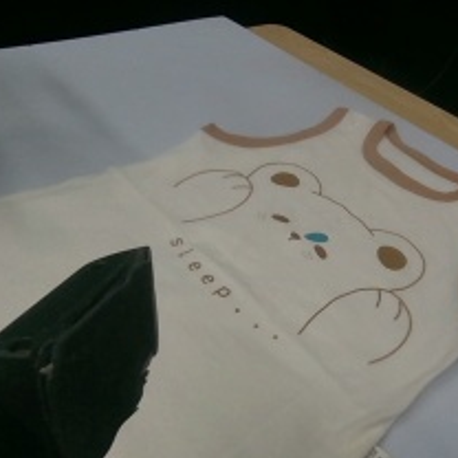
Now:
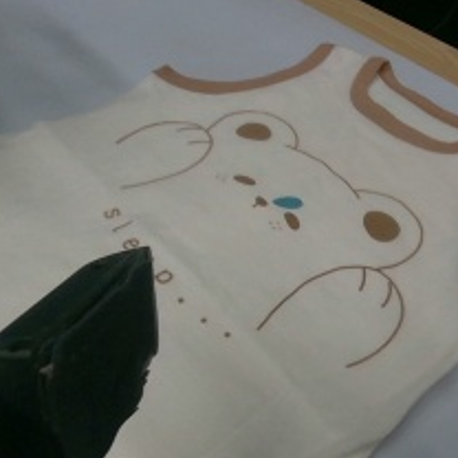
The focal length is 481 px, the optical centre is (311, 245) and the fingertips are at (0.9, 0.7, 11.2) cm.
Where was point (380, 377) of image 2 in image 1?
[394, 371]
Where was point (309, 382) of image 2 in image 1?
[340, 373]
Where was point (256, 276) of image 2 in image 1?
[295, 294]
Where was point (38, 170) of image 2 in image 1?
[115, 206]
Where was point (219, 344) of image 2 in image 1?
[269, 344]
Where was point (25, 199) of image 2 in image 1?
[107, 228]
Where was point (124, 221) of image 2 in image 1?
[187, 248]
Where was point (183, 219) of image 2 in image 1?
[234, 248]
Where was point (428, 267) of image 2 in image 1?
[429, 290]
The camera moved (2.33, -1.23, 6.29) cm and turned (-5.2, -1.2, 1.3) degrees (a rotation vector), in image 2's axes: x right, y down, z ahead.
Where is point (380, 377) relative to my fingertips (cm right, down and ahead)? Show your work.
In image 1: (394, 371)
Lens distortion: small
Corrected for the turn = (394, 371) rotated by (5.2, 1.2, -1.3) degrees = (405, 324)
Disparity in y = 324 - 377 = -53 px
Pixels from centre = 324 - 245 = 79 px
Depth = (focal length * move down - pixels from centre * move ahead) / disparity = (481 * (-1.23) - 79 * 6.29) / (-53) = (-591.63 - 496.91) / (-53) = -1088.54 / (-53) = 20.5 cm
Right of the camera = (x - centre x) * depth / focal length = (380 - 311) * 20.5 / 481 = 2.9 cm
Down from the camera = (y - centre y) * depth / focal length = (377 - 245) * 20.5 / 481 = 5.6 cm
Offset = (right, down, depth) - fingertips = (2.9, 5.6, 20.5) - (0.9, 0.7, 11.2) = (2.0, 4.9, 9.3) cm
Between the fingers? no
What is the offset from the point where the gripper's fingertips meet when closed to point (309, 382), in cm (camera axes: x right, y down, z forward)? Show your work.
In image 1: (340, 373)
Lens distortion: small
Corrected for the turn = (340, 373) rotated by (5.2, 1.2, -1.3) degrees = (352, 327)
Disparity in y = 327 - 382 = -55 px
Pixels from centre = 327 - 245 = 82 px
Depth = (focal length * move down - pixels from centre * move ahead) / disparity = (481 * (-1.23) - 82 * 6.29) / (-55) = (-591.63 - 515.78) / (-55) = -1107.41 / (-55) = 20.1 cm
Right of the camera = (x - centre x) * depth / focal length = (309 - 311) * 20.1 / 481 = -0.1 cm
Down from the camera = (y - centre y) * depth / focal length = (382 - 245) * 20.1 / 481 = 5.7 cm
Offset = (right, down, depth) - fingertips = (-0.1, 5.7, 20.1) - (0.9, 0.7, 11.2) = (-1.0, 5.0, 8.9) cm
Between the fingers? no
